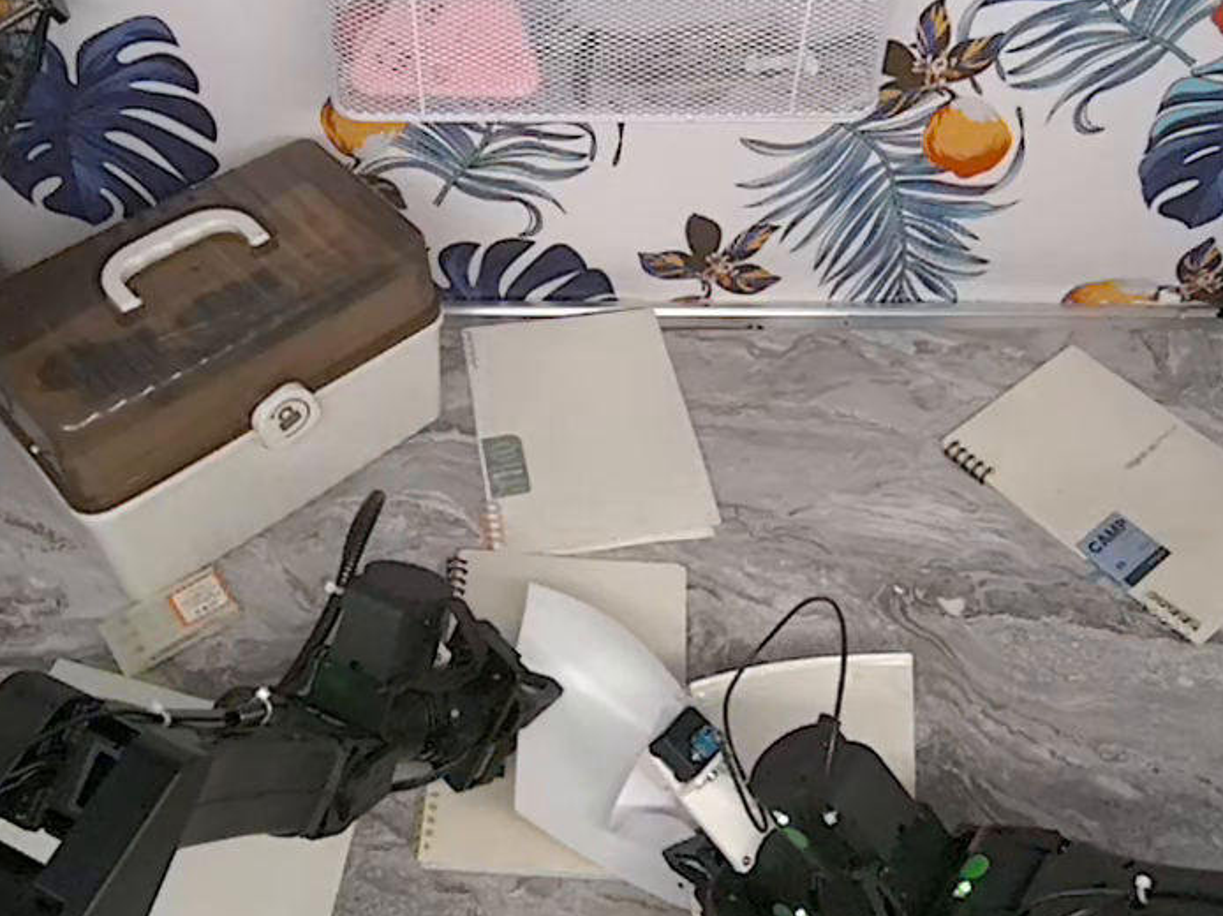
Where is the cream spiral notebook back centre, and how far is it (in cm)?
(582, 439), 114.1 cm
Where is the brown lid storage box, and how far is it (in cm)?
(191, 365), 91.9 cm
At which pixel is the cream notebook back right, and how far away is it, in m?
(1156, 506), 1.105 m
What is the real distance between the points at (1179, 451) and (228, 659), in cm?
82.0
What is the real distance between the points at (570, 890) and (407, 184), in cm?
62.3
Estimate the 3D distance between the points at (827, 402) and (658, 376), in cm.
15.3
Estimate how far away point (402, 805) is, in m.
0.935
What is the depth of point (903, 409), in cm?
117.6
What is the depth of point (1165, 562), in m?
1.060
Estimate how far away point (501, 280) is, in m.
1.260
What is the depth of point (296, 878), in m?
0.894
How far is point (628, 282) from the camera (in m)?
1.264
